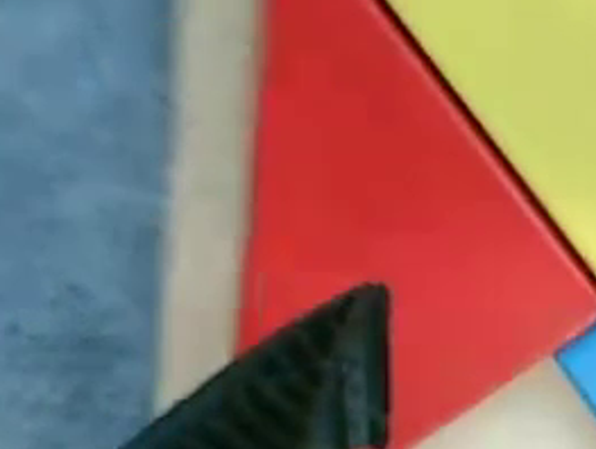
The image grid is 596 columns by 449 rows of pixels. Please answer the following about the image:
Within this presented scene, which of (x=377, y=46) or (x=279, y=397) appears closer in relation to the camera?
(x=279, y=397)

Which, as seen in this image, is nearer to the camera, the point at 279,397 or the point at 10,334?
the point at 279,397

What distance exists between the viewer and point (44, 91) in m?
0.15

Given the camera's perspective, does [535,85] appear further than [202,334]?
No

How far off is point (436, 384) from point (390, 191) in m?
0.03

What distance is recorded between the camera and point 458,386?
0.467ft

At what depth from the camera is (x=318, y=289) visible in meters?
0.14

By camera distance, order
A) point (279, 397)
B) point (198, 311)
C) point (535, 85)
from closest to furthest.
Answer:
point (279, 397)
point (535, 85)
point (198, 311)

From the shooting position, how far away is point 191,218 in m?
0.14

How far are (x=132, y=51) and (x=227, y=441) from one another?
0.218 ft

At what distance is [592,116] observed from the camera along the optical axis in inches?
4.93

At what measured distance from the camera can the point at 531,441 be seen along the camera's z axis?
14.8 cm

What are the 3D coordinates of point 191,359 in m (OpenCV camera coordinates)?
(-0.015, 0.019, 0.151)

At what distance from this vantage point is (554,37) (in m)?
0.12

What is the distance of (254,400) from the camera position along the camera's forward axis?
0.343ft

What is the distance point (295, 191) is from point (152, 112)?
25mm

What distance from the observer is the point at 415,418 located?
0.478 feet

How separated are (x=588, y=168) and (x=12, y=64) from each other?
82 millimetres

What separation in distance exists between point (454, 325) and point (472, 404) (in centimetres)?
1.2

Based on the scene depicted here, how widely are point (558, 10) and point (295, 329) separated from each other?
1.99 inches

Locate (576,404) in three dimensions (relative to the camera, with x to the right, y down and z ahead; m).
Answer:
(0.040, 0.026, 0.145)

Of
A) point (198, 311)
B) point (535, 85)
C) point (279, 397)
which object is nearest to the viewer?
point (279, 397)

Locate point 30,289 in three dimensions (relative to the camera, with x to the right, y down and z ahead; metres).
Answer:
(-0.039, 0.009, 0.161)
